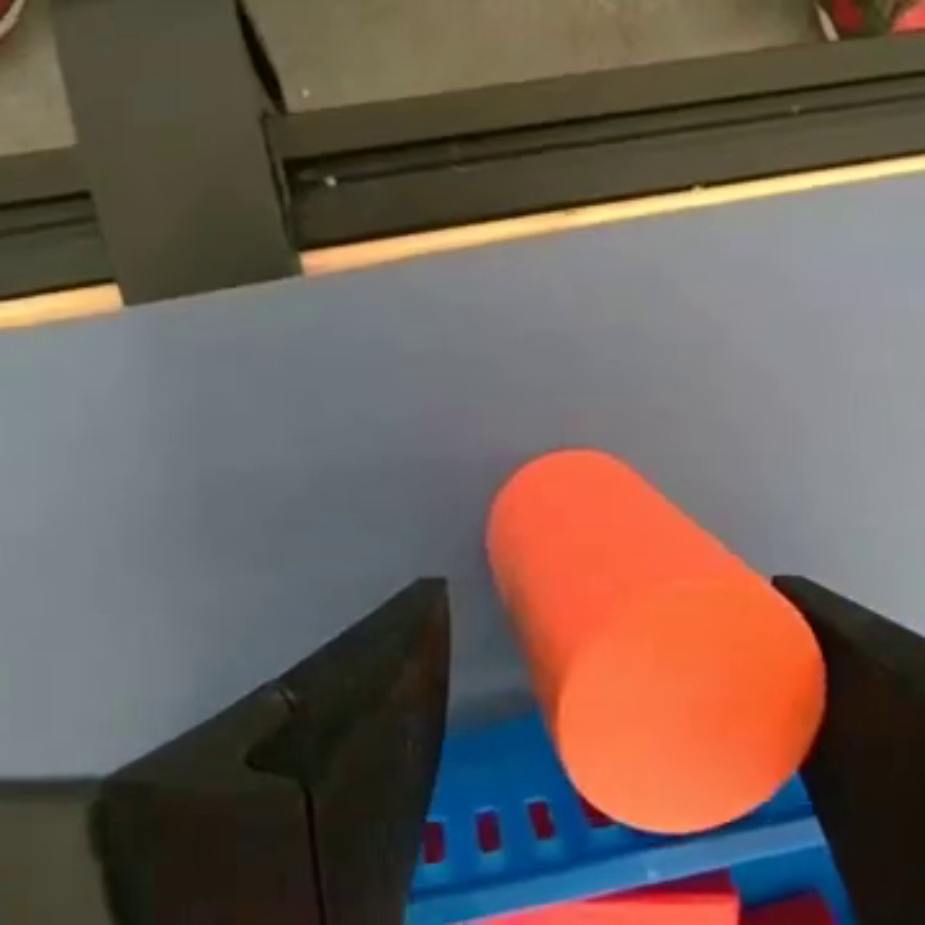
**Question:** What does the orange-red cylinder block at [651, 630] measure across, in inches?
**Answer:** 1.0 inches

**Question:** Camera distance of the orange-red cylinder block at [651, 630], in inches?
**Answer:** 3.2 inches

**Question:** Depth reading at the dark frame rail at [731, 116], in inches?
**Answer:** 5.4 inches

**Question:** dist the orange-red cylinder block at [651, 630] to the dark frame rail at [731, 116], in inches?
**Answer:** 3.7 inches

